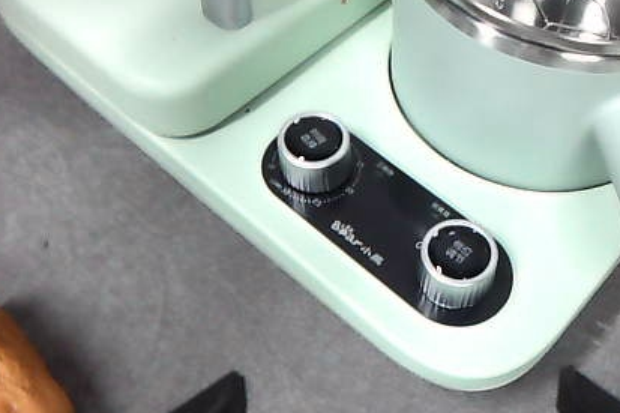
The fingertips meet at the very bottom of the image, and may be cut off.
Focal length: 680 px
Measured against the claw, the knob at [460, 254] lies right.
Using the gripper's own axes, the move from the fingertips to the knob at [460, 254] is 1.0 inches right, 1.6 inches down and 6.1 inches forward.
